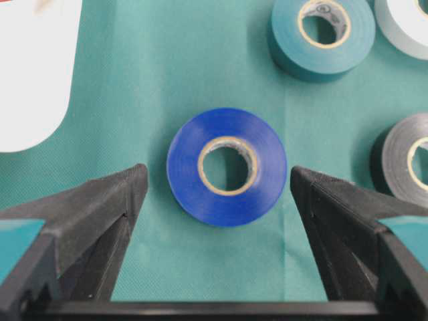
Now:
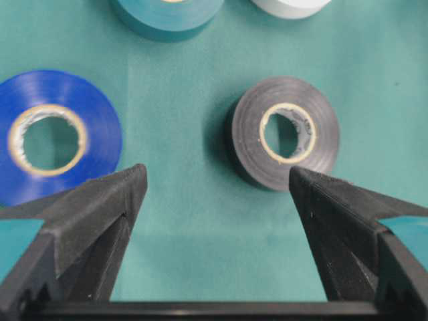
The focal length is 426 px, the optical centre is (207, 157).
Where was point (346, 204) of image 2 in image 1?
on the gripper
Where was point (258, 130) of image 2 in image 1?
[406, 161]
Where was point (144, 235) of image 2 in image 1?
[301, 252]
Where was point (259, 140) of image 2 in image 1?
[407, 170]
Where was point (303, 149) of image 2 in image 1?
out of view
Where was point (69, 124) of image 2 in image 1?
[240, 153]
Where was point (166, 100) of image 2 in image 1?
[318, 134]
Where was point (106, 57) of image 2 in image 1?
[267, 97]
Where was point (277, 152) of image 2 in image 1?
[421, 182]
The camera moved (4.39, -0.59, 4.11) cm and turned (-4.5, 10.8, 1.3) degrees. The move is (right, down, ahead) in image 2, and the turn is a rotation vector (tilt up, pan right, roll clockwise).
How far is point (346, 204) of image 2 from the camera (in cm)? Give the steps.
Same point in image 1: it moves with the camera, so can't triangulate
Estimated depth ≈ 11.2 cm
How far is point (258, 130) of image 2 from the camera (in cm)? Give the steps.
Same point in image 1: (406, 161)
Lens distortion: small
Corrected for the turn = (406, 161) rotated by (4.5, -10.8, -1.3) degrees = (315, 125)
Shift in x = 315 - 258 = 57 px
Pixels from centre = 315 - 207 = 108 px
Depth = (focal length * move right - pixels from centre * move ahead) / shift = (426 * 4.39 - 108 * 4.11) / 57 = (1870.14 - 443.88) / 57 = 1426.26 / 57 = 25.0 cm
